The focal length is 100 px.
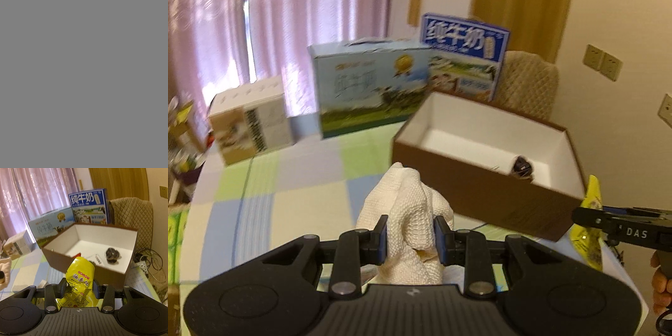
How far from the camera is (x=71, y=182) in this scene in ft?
3.678

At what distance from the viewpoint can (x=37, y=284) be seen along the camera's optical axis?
37.4 centimetres

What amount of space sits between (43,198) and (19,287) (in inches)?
54.29

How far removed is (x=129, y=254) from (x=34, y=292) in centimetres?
42.3

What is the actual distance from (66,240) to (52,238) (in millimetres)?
91

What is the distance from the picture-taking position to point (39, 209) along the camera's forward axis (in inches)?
51.03

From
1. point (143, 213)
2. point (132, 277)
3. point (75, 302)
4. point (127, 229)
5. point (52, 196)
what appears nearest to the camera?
point (75, 302)

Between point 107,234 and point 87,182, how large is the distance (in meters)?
0.522

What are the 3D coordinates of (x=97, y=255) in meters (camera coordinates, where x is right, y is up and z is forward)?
(0.056, -0.014, 0.405)

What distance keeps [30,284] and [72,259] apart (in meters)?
0.263

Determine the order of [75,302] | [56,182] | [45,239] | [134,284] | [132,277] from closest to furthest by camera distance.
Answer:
[75,302] < [134,284] < [132,277] < [45,239] < [56,182]

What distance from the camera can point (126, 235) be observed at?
0.396 metres

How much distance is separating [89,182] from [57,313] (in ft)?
2.535

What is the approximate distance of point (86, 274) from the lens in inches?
5.26

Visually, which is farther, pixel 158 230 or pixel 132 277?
pixel 158 230

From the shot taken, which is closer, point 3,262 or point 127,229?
point 3,262

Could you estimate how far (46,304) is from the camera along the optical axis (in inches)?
2.31

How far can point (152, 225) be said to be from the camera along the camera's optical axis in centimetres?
70.1

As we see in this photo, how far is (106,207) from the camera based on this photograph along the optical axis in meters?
0.497

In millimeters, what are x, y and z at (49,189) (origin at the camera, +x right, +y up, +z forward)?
(-494, 947, 1160)

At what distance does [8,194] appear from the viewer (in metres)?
0.983

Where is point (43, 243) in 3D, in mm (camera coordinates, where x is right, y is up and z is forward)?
(-266, 59, 591)
